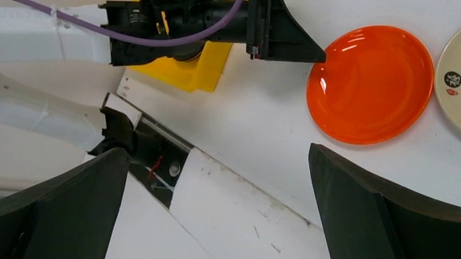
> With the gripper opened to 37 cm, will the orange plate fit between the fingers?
Yes.
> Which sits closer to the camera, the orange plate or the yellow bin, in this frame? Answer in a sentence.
The nearer one is the orange plate.
